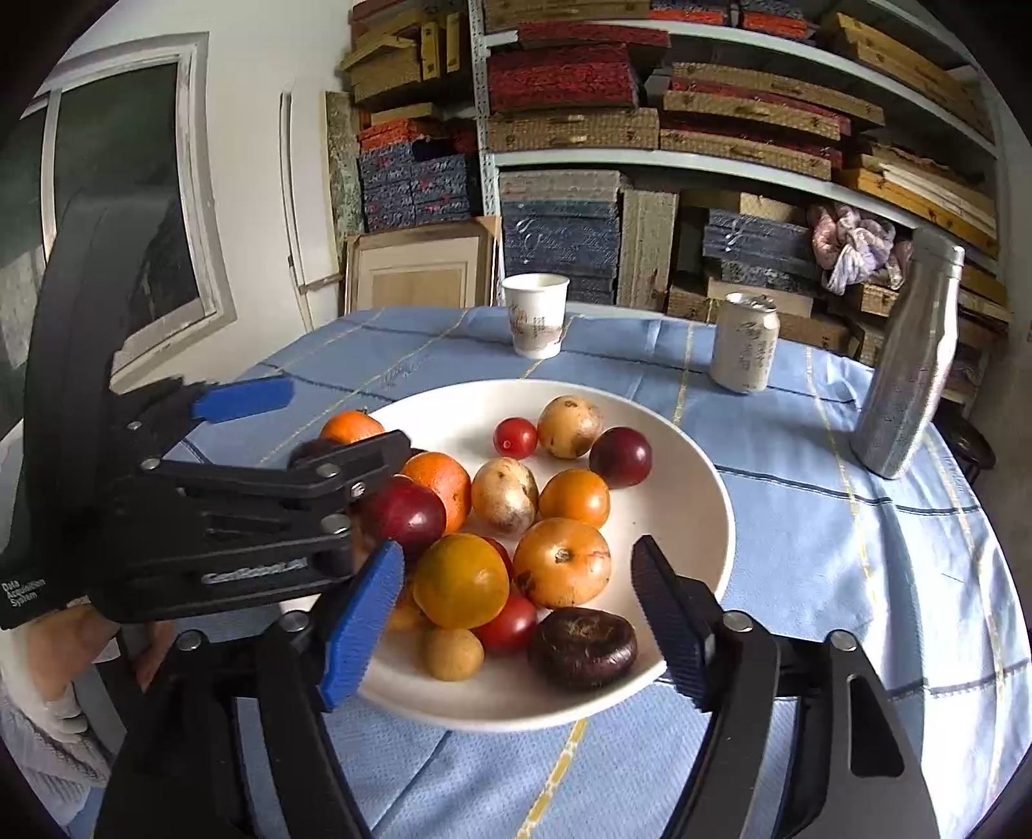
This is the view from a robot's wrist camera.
What distance is there between the dark fruit at pixel (621, 455) and the small red tomato at pixel (514, 435)?
[A] 12.9 cm
[B] 7.2 cm
Answer:
B
How wide is the paper cup where the fingers would close on it?
[A] 2.9 cm
[B] 5.9 cm
Answer:
B
Say which is more distant from the camera: the paper cup or the small red tomato at pixel (514, 435).
[A] the paper cup
[B] the small red tomato
Answer:
A
